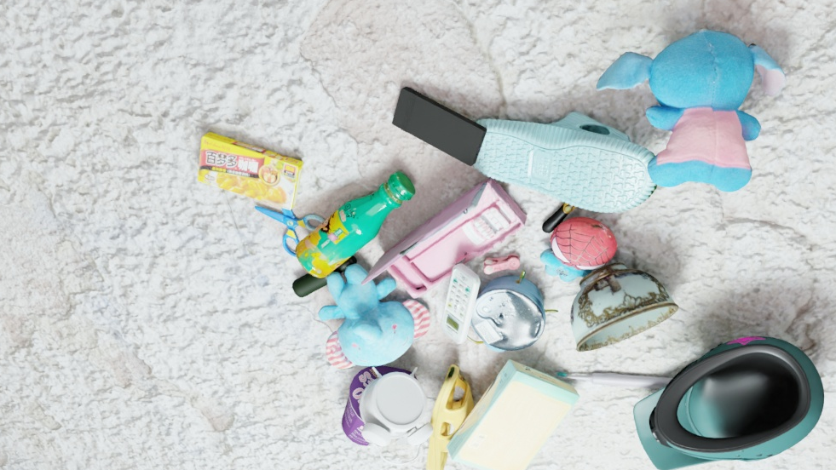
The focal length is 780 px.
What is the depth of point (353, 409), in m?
1.314
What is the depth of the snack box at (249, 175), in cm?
118.2
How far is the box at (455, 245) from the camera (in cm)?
115.0
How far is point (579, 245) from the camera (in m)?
1.111
